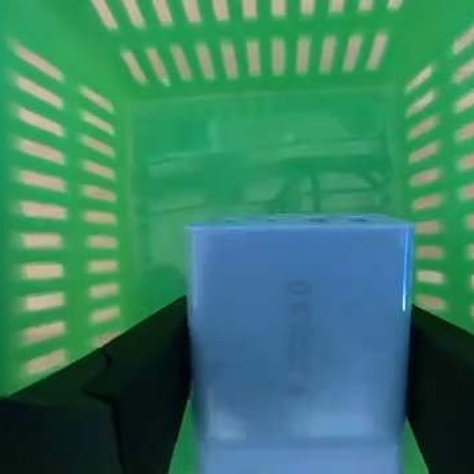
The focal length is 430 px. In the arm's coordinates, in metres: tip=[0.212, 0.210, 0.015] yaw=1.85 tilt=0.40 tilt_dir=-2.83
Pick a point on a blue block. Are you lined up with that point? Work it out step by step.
Blue block: pixel (300, 290)
Where the gripper would land: (289, 315)
Offset right in the image: about -0.001 m
Offset up in the image: about 0.009 m
Image right, in the arm's axes = (cos(yaw), sin(yaw)) = (cos(1.85), sin(1.85)) = (-0.276, 0.961)
Image up, in the arm's axes = (-sin(yaw), cos(yaw)) = (-0.961, -0.276)
Move = offset right * image right + offset up * image up = -0.001 * (-0.276, 0.961) + 0.009 * (-0.961, -0.276) = (-0.008, -0.003) m
Goal = tip + move = (0.212, 0.210) + (-0.008, -0.003) = (0.204, 0.207) m
Distance to move = sqrt((-0.008)^2 + (-0.003)^2) = 0.009 m
Lined up (within 0.02 m)? 0.009 < 0.02, so yes
